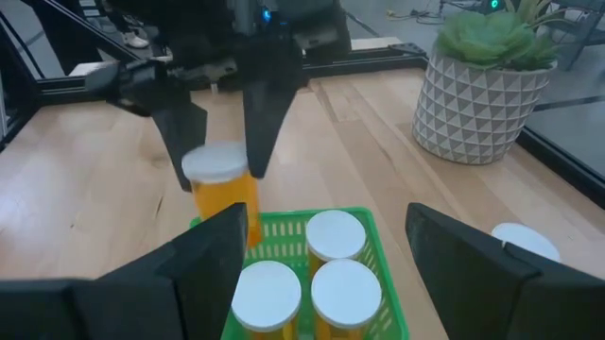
Looking through the camera, the basket is about 0.28 m away.
Width-wise, the white cap at pixel (x=335, y=229) comes in at 0.04 m.
The range from the camera to the white cap at pixel (x=335, y=229) is 0.23 m.
